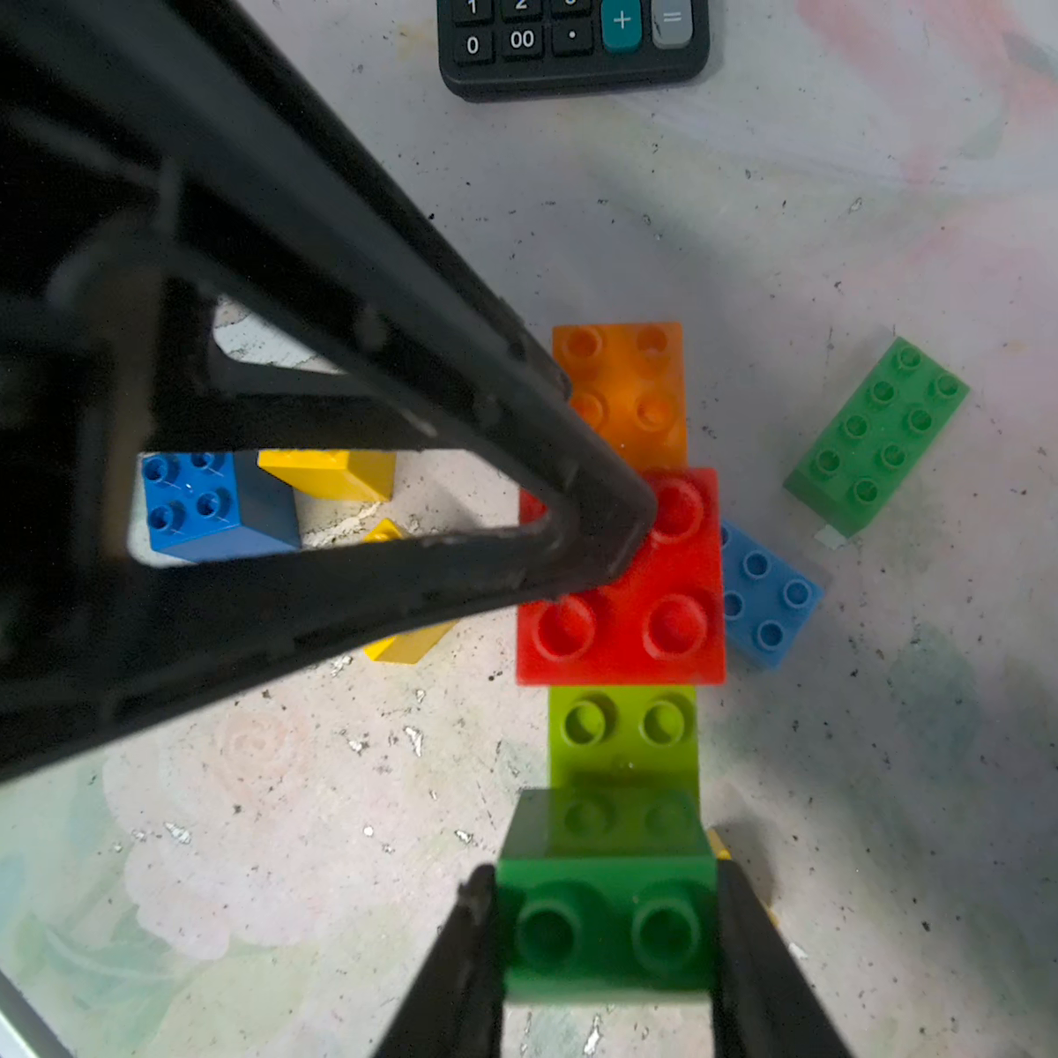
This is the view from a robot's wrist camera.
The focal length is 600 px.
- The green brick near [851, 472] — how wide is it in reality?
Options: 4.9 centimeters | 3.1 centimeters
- 3.1 centimeters
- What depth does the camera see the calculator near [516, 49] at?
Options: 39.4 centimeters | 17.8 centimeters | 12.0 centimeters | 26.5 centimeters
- 26.5 centimeters
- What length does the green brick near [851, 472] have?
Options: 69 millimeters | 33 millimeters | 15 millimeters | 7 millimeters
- 69 millimeters
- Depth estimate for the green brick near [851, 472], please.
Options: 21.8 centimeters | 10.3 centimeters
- 21.8 centimeters
